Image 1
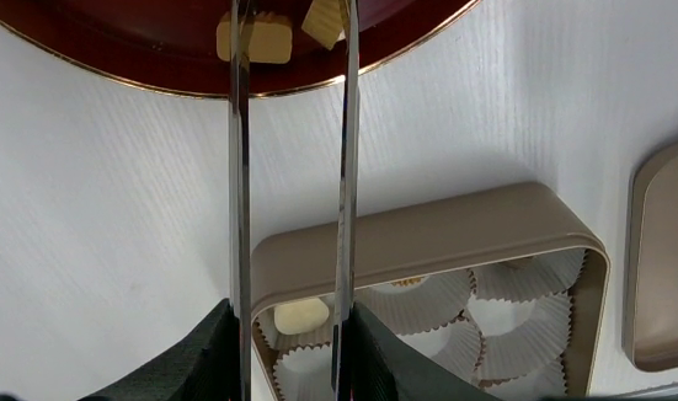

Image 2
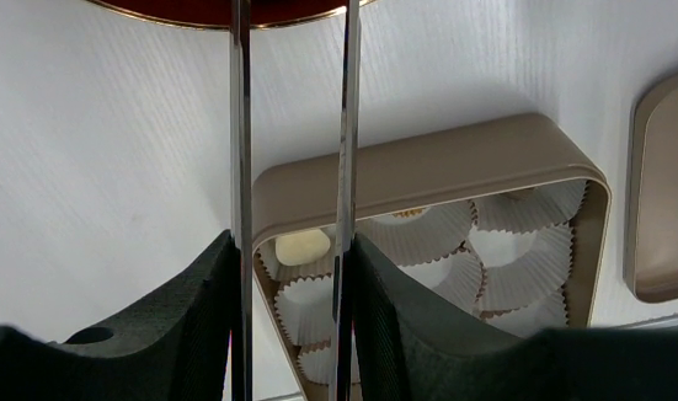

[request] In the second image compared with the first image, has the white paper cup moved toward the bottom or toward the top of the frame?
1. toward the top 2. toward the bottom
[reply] 1.
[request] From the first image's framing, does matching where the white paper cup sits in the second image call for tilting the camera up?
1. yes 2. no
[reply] 2.
